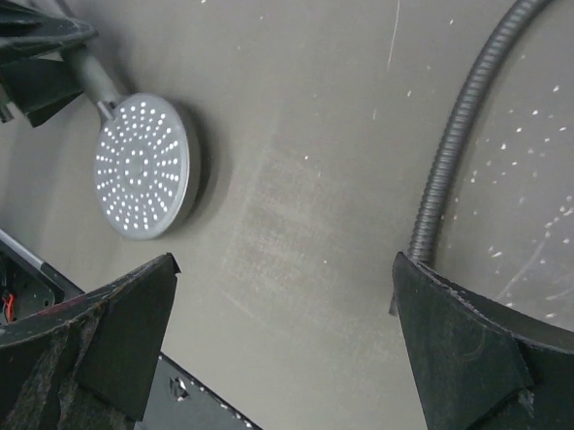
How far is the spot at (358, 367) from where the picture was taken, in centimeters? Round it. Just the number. 24
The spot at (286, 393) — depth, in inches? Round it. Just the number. 10
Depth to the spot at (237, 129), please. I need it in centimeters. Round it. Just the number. 29
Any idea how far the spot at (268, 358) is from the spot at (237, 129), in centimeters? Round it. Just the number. 17
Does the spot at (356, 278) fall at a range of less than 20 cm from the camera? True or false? False.
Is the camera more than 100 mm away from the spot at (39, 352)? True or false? False.
